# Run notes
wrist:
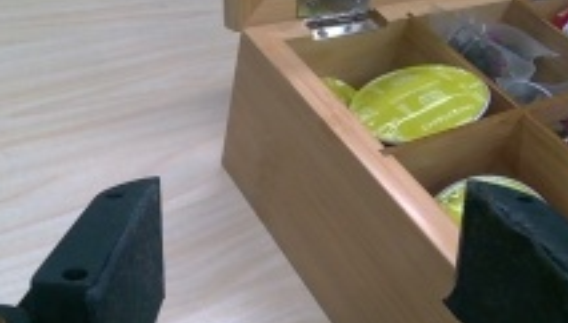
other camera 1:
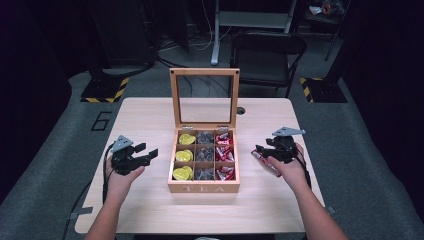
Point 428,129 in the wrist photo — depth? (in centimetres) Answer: 21.6
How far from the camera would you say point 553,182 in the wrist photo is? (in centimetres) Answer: 21.7
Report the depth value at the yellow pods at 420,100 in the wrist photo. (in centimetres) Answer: 22.8
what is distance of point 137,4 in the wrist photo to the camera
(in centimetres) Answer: 37.3
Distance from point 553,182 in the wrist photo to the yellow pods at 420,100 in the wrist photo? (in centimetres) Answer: 5.8
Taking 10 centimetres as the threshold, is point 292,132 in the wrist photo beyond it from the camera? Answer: Yes.
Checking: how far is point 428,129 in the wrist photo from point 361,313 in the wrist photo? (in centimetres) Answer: 7.1
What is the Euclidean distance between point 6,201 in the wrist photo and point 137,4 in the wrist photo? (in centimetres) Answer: 17.9
